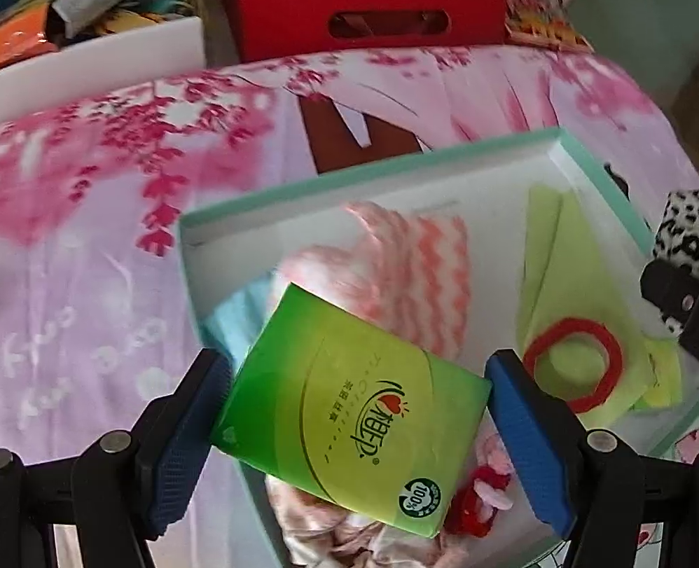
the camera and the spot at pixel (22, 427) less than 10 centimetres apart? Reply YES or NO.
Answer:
NO
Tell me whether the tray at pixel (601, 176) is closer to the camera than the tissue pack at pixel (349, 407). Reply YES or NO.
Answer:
NO
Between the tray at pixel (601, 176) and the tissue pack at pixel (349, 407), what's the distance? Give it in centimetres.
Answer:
Approx. 28.7 centimetres
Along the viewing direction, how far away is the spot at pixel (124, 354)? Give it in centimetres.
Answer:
Approx. 21.1 centimetres
